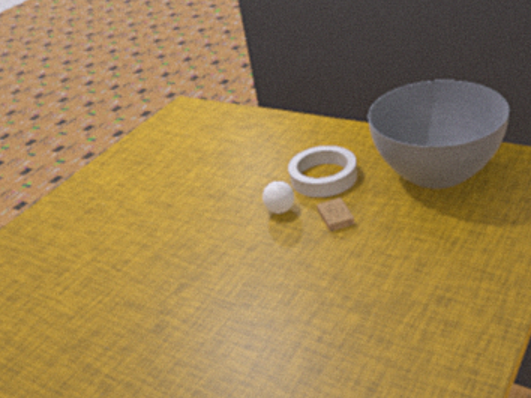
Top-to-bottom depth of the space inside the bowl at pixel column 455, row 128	0.092 meters
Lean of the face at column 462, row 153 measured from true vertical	7 deg
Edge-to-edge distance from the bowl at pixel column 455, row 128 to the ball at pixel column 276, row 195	0.129 meters
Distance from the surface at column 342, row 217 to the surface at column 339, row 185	0.074 meters
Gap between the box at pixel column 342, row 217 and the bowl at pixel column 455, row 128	0.079 meters
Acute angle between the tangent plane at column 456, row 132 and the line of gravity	37 deg
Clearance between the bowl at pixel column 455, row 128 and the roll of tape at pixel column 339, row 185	0.040 meters
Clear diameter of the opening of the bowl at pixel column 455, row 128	0.180 meters
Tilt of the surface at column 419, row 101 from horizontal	77 deg
